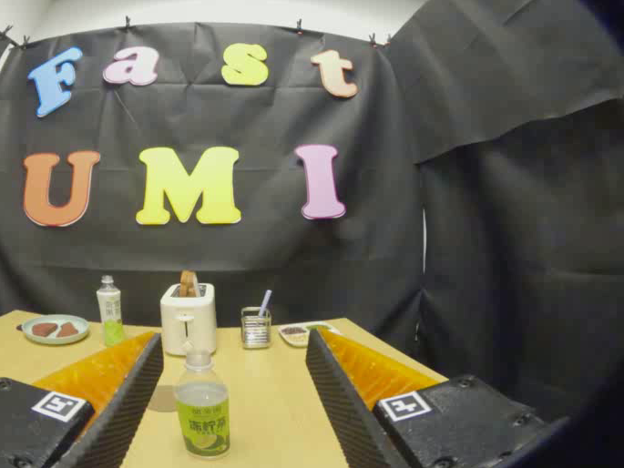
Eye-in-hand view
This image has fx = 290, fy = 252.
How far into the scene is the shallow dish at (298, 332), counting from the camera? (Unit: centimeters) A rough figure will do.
77cm
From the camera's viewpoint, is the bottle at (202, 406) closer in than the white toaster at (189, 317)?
Yes
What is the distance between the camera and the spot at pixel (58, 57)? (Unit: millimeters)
648mm
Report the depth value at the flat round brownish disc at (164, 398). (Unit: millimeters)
372mm
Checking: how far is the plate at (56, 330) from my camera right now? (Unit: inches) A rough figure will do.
20in
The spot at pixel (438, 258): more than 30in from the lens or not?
Yes
